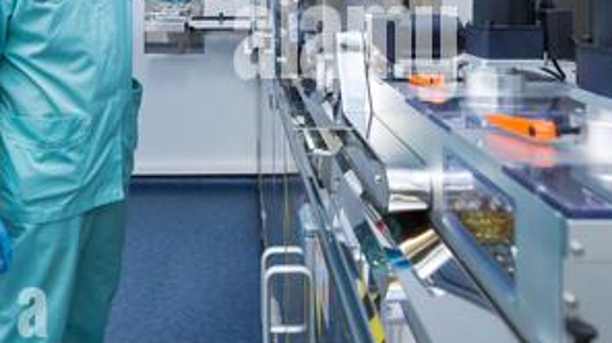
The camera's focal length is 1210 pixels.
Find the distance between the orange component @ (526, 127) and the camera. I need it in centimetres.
around 190 centimetres

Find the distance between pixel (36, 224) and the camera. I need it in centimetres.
around 281 centimetres

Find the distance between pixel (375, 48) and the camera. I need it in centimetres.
around 296 centimetres

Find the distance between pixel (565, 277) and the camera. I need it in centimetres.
around 159 centimetres

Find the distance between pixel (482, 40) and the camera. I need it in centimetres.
around 258 centimetres

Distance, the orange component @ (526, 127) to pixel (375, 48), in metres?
around 1.09 metres

